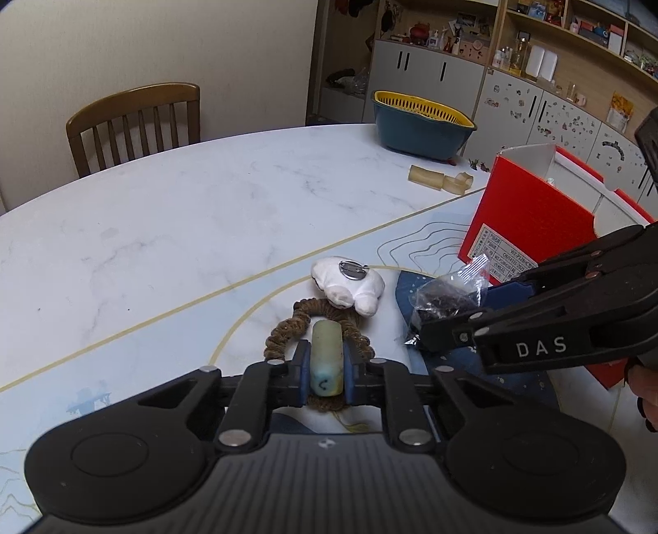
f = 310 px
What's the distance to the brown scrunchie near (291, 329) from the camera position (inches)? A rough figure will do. I'd estimate 7 in.
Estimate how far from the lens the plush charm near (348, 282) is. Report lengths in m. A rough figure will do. Approximately 0.20 m.
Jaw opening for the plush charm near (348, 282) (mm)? It's about 50 mm across.
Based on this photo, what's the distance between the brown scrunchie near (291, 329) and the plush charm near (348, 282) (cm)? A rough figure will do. Approximately 5 cm.
